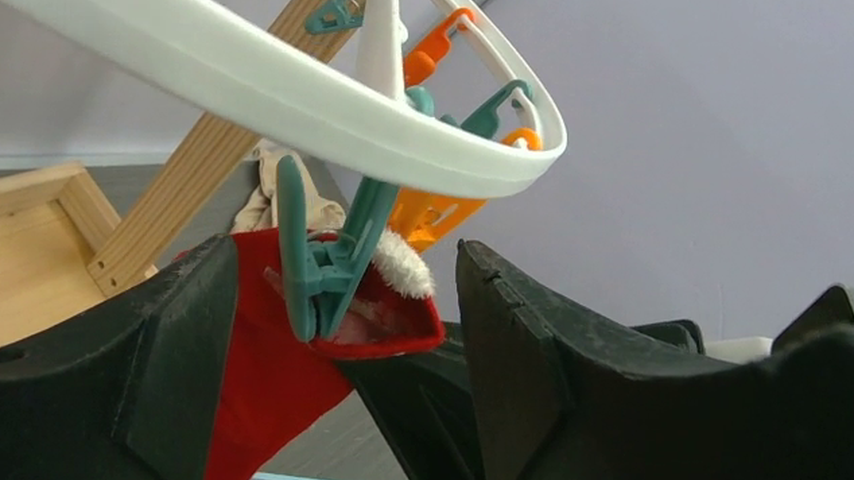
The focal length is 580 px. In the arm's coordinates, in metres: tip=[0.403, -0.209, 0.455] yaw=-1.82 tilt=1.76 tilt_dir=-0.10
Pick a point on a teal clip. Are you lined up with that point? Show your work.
Teal clip: at (323, 264)
Spot straight below the gripper: (344, 244)
Gap right in the picture ≈ 0.002 m
Gap up in the picture ≈ 0.004 m
Picture right, in the arm's axes = (cos(yaw), sin(yaw)) = (cos(-1.82), sin(-1.82)) = (-0.247, -0.969)
Picture up, in the arm's axes = (-sin(yaw), cos(yaw)) = (0.969, -0.247)
Move = gap right × picture right + gap up × picture up = 0.002 × (-0.247, -0.969) + 0.004 × (0.969, -0.247) = (0.003, -0.003) m
New position = tip + move = (0.403, -0.209) + (0.003, -0.003) = (0.406, -0.212) m
Distance to move = √(0.003² + (-0.003)²) = 0.004 m
Lined up (within 0.02 m)? 0.004 < 0.02, so yes
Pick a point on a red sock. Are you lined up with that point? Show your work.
Red sock: at (284, 383)
Spot straight below the gripper: (344, 244)
Gap right in the picture ≈ 0.029 m, ignoring height (the point only appears left of the landing spot because of the viewpoint)
Gap up in the picture ≈ 0.011 m, ignoring height (the point only appears below the landing spot because of the viewpoint)
Picture right, in the arm's axes = (cos(yaw), sin(yaw)) = (cos(-1.82), sin(-1.82)) = (-0.247, -0.969)
Picture up, in the arm's axes = (-sin(yaw), cos(yaw)) = (0.969, -0.247)
Move = gap right × picture right + gap up × picture up = 0.029 × (-0.247, -0.969) + 0.011 × (0.969, -0.247) = (0.003, -0.031) m
New position = tip + move = (0.403, -0.209) + (0.003, -0.031) = (0.406, -0.240) m
Distance to move = √(0.003² + (-0.031)²) = 0.031 m
Lined up (within 0.02 m)? 0.031 ≥ 0.02, so no
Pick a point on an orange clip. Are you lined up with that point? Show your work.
Orange clip: at (419, 64)
Spot straight below the gripper: (344, 244)
Gap right in the picture ≈ 0.048 m
Gap up in the picture ≈ 0.171 m
Picture right, in the arm's axes = (cos(yaw), sin(yaw)) = (cos(-1.82), sin(-1.82)) = (-0.247, -0.969)
Picture up, in the arm's axes = (-sin(yaw), cos(yaw)) = (0.969, -0.247)
Move = gap right × picture right + gap up × picture up = 0.048 × (-0.247, -0.969) + 0.171 × (0.969, -0.247) = (0.154, -0.089) m
New position = tip + move = (0.403, -0.209) + (0.154, -0.089) = (0.557, -0.298) m
Distance to move = √(0.154² + (-0.089)²) = 0.178 m
Lined up (within 0.02 m)? 0.178 ≥ 0.02, so no
